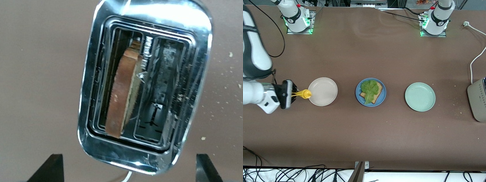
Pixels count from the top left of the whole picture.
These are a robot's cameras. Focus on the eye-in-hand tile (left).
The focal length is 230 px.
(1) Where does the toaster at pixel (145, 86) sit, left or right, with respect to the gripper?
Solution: Right.
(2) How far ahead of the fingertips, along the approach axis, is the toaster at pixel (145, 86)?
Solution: Approx. 136 mm.
